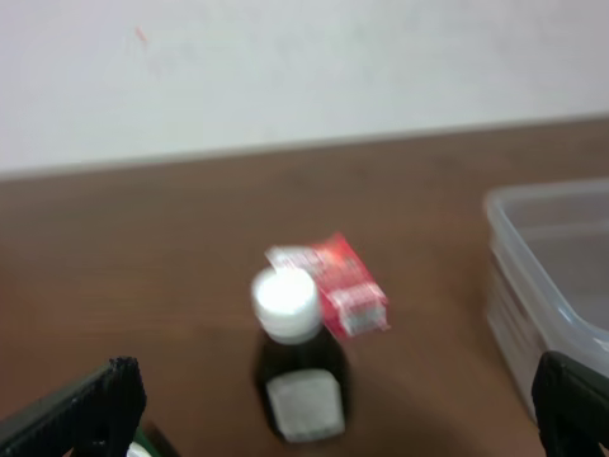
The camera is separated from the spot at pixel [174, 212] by 19.4 inches.
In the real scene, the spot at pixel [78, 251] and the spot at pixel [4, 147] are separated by 11.8 inches, point to point.
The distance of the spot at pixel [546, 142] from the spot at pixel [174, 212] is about 19.2 inches.
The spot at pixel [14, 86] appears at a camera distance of 22.4 inches.
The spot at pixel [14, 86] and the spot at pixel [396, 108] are 20.4 inches apart.
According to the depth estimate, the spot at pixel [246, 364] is 11.7 inches from the camera.
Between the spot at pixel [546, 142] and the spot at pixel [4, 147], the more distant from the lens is the spot at pixel [4, 147].
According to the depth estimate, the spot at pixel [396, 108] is 22.7 inches from the camera.
